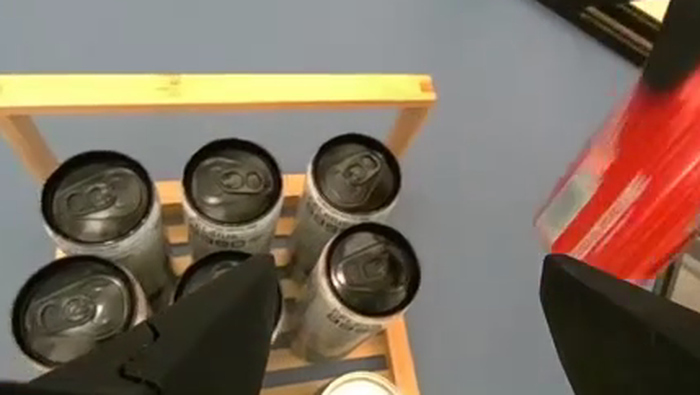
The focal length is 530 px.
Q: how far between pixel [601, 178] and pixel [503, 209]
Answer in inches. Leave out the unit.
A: 10.7
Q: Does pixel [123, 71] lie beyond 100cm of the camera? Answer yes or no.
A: no
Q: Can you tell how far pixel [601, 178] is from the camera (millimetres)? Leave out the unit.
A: 244
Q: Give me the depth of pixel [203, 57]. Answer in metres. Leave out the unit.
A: 0.505
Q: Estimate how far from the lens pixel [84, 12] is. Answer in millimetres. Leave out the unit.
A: 495
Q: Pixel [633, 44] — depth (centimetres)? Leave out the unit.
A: 64.7
